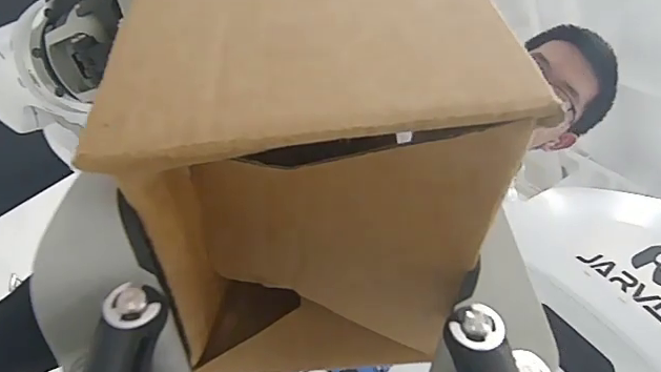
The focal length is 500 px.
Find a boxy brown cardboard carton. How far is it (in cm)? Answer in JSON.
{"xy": [259, 93], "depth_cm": 8.4}
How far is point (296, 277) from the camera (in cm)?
12.1
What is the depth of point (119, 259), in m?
0.089
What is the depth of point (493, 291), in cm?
10.1
